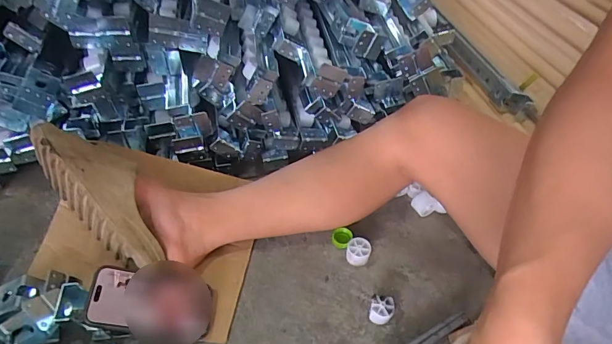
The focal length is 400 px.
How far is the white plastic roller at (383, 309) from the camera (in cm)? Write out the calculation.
Opposite edges: (380, 295), (380, 325)
Actual size ≈ 4.0 cm
Size in the image = 325 - 295 = 30 px
Depth = focal length * actual size / size in the image = 400 * 4.0 / 30 = 53.3 cm
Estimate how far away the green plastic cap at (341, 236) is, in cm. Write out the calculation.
Opposite edges: (331, 237), (353, 237)
Actual size ≈ 3.4 cm
Size in the image = 353 - 331 = 22 px
Depth = focal length * actual size / size in the image = 400 * 3.4 / 22 = 61.8 cm
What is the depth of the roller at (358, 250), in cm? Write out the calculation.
Opposite edges: (358, 236), (358, 266)
Actual size ≈ 4.4 cm
Size in the image = 266 - 236 = 30 px
Depth = focal length * actual size / size in the image = 400 * 4.4 / 30 = 58.7 cm
